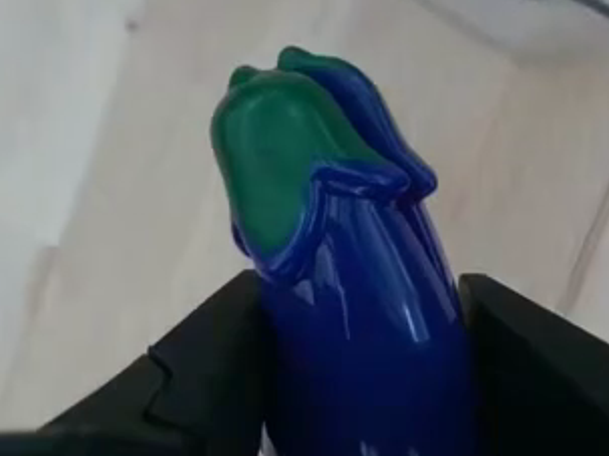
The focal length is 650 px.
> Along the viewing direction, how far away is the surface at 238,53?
Estimated at 24.4 cm.
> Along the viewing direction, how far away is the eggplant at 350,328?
Estimated at 8.7 cm.
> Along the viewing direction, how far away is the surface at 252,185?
Estimated at 9.2 cm.
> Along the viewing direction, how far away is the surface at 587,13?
Estimated at 23.0 cm.
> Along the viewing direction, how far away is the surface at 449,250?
Estimated at 24.5 cm.
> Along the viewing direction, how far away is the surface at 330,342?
Estimated at 8.8 cm.
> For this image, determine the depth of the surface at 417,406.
I'd estimate 8.7 cm.
